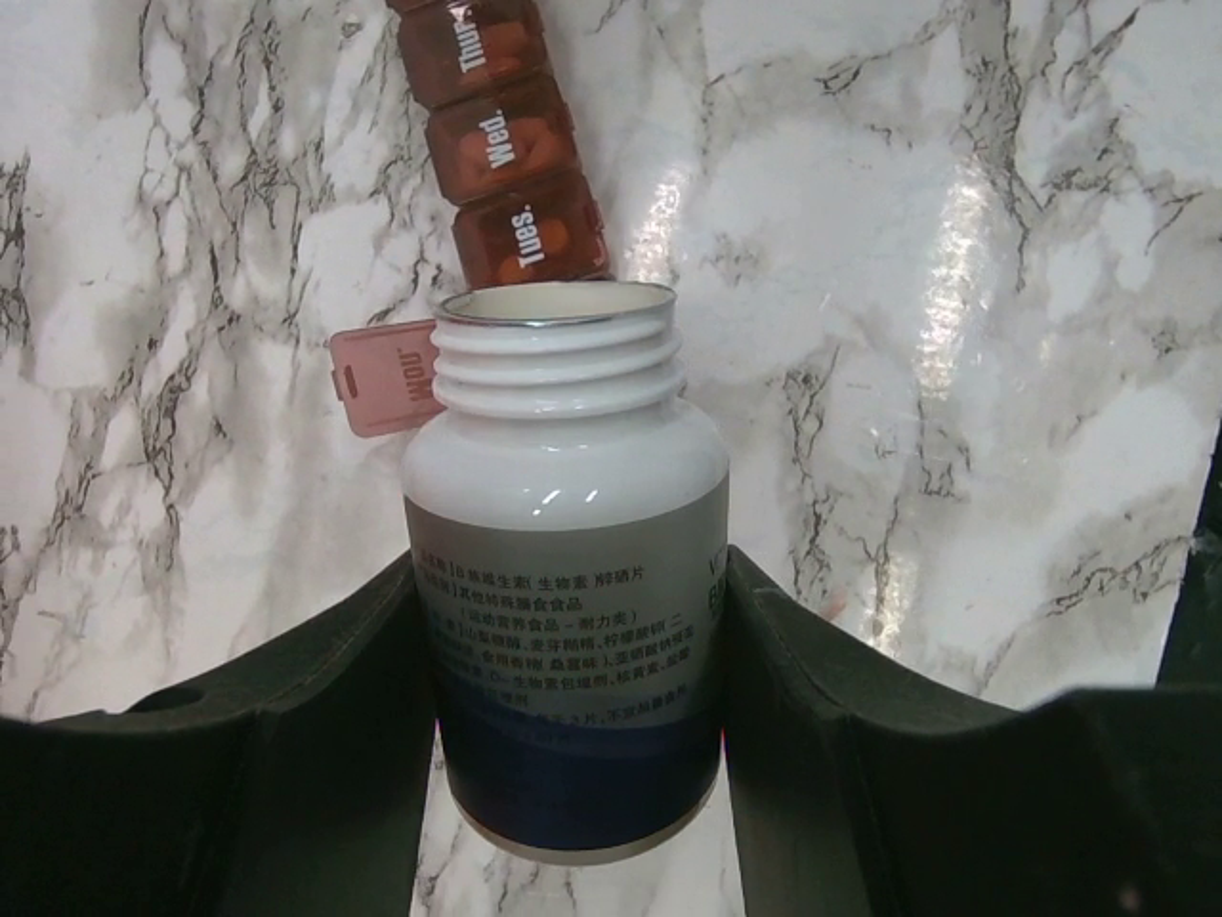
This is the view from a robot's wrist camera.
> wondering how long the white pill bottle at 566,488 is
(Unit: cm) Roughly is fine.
9 cm.
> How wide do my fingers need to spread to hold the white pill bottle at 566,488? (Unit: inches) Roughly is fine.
2 in.
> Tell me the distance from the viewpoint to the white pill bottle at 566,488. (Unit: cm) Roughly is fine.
9 cm.
